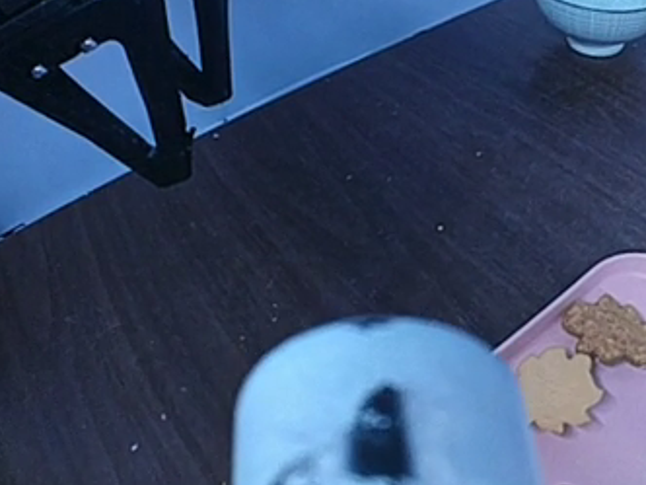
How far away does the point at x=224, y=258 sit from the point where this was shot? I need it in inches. 15.4 in
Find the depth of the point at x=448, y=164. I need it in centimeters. 41.9 cm
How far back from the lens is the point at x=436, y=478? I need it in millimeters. 72 mm
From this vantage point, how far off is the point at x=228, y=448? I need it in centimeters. 30.6 cm
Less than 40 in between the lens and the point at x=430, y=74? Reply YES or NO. YES
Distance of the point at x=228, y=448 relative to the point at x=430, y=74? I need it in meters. 0.320 m
